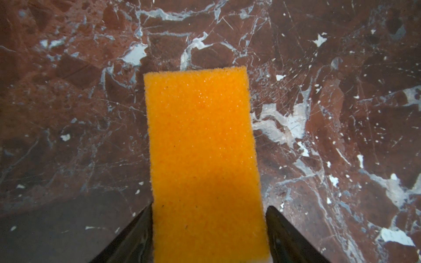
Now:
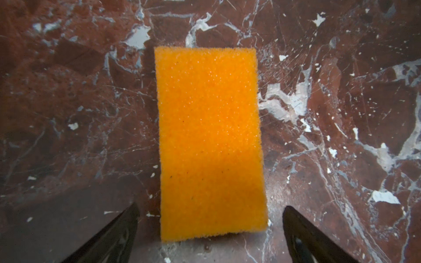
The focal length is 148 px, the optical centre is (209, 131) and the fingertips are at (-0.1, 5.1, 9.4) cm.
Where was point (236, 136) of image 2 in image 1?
[230, 158]
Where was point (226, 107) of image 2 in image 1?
[218, 128]
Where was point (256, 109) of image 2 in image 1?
[250, 130]
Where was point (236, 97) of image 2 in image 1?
[228, 118]
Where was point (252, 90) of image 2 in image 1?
[244, 109]
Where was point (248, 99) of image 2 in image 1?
[241, 119]
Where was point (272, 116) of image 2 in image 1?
[266, 138]
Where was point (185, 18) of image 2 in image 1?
[182, 36]
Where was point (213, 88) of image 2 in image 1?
[204, 110]
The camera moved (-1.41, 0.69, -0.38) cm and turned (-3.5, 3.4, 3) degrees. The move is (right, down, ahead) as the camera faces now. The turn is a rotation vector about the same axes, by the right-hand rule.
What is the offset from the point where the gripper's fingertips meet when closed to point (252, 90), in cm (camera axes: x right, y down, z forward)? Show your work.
Same point in image 1: (244, 109)
Lens distortion: small
With the camera's turn undone = (244, 109) rotated by (3.5, -3.4, -3) degrees = (234, 98)
Shift in x = 234 - 252 = -18 px
Pixels from centre = 234 - 209 = 25 px
Depth = (focal length * move right - pixels from centre * move ahead) / shift = (148 * (-1.41) - 25 * (-0.38)) / (-18) = (-208.68 - (-9.5)) / (-18) = -199.18 / (-18) = 11.1 cm
Right of the camera: about 3.2 cm
Down from the camera: about -2.8 cm
Offset = (right, down, depth) - fingertips = (3.2, -2.8, 11.1) - (-0.1, 5.1, 9.4) = (3.3, -7.9, 1.7) cm
Would the fingertips close on that exact spot? no
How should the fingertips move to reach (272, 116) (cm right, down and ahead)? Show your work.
Same point in image 1: (266, 138)
Lens distortion: small
With the camera's turn undone = (266, 138) rotated by (3.5, -3.4, -3) degrees = (256, 126)
Shift in x = 256 - 272 = -16 px
Pixels from centre = 256 - 209 = 47 px
Depth = (focal length * move right - pixels from centre * move ahead) / shift = (148 * (-1.41) - 47 * (-0.38)) / (-16) = (-208.68 - (-17.86)) / (-16) = -190.82 / (-16) = 11.9 cm
Right of the camera = (x - centre x) * depth / focal length = (272 - 209) * 11.9 / 148 = 5.1 cm
Down from the camera = (y - centre y) * depth / focal length = (116 - 131) * 11.9 / 148 = -1.2 cm
Offset = (right, down, depth) - fingertips = (5.1, -1.2, 11.9) - (-0.1, 5.1, 9.4) = (5.2, -6.3, 2.5) cm
Would the fingertips close on that exact spot? no
